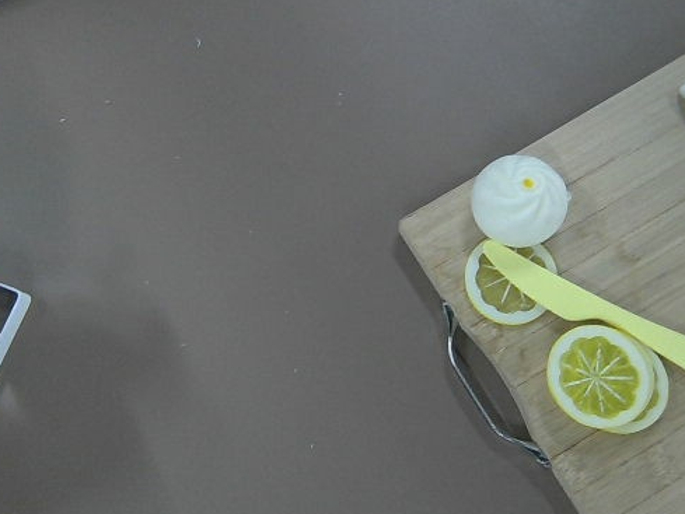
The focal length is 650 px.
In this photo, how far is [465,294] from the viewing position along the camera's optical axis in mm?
402

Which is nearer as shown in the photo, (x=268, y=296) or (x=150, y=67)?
(x=268, y=296)

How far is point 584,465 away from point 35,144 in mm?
399

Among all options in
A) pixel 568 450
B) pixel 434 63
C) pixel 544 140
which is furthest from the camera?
pixel 434 63

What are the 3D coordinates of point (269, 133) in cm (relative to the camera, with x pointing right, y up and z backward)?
(-5.1, 8.7, -45.8)

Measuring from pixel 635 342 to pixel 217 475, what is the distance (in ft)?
0.816

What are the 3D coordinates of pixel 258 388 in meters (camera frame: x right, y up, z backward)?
(-0.051, -0.080, -0.395)

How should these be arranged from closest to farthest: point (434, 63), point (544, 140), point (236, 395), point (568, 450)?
point (568, 450) < point (236, 395) < point (544, 140) < point (434, 63)

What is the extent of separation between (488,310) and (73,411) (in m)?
0.254

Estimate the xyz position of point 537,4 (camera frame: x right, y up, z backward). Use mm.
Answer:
(155, 201, -518)

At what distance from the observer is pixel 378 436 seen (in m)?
0.384

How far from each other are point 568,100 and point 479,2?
107 millimetres

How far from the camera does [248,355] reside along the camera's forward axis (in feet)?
1.319

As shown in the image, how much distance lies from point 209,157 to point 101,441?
195 mm

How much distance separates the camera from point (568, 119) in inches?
18.89

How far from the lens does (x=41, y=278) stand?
41.1 centimetres

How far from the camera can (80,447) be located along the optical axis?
0.382 meters

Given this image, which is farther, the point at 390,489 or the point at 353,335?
the point at 353,335

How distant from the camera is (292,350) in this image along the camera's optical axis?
1.320ft

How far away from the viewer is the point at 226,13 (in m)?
0.489

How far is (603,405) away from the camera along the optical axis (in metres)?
0.357

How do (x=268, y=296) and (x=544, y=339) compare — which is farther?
(x=268, y=296)

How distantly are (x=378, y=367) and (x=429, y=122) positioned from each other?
0.610ft
